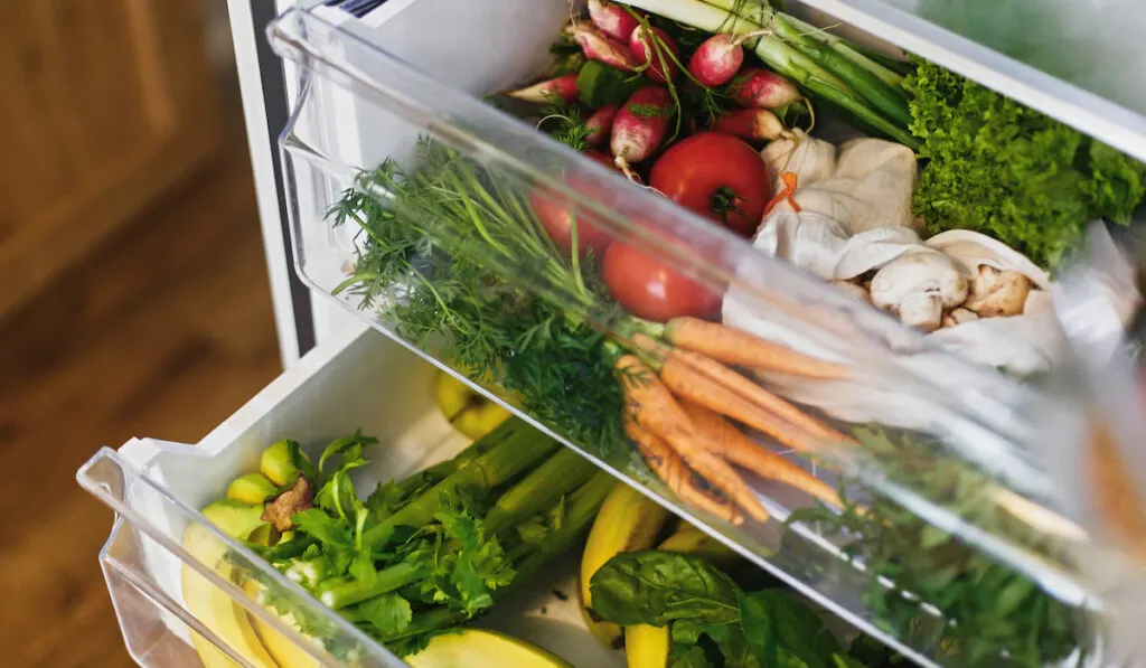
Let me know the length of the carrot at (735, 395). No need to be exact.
141 mm
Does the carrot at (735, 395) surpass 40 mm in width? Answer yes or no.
No
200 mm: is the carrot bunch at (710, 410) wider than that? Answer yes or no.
No
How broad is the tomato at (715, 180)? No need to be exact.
75 mm
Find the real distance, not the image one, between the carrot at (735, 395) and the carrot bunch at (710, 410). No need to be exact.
24 mm
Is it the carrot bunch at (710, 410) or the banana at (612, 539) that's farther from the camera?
The banana
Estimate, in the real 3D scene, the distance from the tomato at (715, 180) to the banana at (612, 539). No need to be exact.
300 mm
